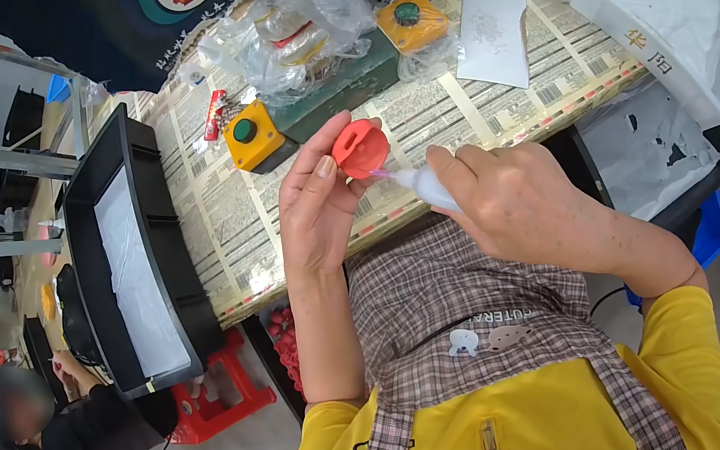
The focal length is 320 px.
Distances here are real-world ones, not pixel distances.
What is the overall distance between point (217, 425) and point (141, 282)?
0.855 m

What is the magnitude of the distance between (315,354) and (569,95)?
43.5cm

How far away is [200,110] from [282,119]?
0.219 meters

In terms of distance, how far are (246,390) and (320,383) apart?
1.129 metres

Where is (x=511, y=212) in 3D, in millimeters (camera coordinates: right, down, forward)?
(89, -7, 171)

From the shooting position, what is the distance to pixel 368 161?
273 mm

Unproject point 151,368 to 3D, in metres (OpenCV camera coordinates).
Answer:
(-0.428, 0.292, 0.491)

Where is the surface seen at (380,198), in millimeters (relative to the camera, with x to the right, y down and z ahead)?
(24, -30, 370)

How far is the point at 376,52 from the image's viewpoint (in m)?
0.310

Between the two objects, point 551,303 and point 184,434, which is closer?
point 551,303

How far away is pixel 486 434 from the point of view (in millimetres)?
196

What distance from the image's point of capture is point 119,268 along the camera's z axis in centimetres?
50.8

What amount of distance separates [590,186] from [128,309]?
89.1 cm

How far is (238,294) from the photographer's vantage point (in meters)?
0.429

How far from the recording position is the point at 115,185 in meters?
0.518

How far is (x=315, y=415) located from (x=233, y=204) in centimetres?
30.2

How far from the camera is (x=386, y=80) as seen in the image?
0.351m

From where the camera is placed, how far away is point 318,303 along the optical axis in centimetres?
30.9

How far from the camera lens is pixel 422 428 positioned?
0.228 m
